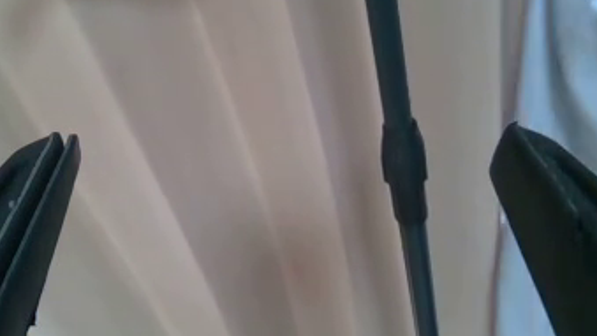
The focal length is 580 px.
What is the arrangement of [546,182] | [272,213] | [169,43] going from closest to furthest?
[546,182] < [169,43] < [272,213]

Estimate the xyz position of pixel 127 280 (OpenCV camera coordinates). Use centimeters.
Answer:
(-23.7, 15.6, 76.4)

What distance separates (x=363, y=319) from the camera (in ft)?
3.071

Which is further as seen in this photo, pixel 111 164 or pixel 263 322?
pixel 263 322

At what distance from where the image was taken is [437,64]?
2.144 feet

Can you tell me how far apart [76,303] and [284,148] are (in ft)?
1.190

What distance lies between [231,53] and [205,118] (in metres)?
0.085

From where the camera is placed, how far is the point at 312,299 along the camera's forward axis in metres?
0.883

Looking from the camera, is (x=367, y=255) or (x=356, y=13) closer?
(x=356, y=13)

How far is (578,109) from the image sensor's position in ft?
2.316

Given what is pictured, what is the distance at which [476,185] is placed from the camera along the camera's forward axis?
799 mm

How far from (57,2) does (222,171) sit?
0.899ft

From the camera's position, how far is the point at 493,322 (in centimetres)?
101.8

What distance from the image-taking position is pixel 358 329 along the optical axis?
3.125 ft

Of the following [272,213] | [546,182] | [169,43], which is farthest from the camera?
[272,213]

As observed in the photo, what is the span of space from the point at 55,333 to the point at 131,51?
440 millimetres

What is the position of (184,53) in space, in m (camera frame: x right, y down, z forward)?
(-0.121, -0.119, 0.587)

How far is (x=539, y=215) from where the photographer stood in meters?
0.157

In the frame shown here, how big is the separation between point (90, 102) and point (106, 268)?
10.08 inches

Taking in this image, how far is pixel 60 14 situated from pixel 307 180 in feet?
1.154

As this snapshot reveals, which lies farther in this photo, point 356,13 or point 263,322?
point 263,322

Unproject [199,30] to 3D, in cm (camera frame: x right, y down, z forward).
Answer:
(-10.2, -13.9, 57.5)

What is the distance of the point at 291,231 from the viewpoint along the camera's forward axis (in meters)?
0.781
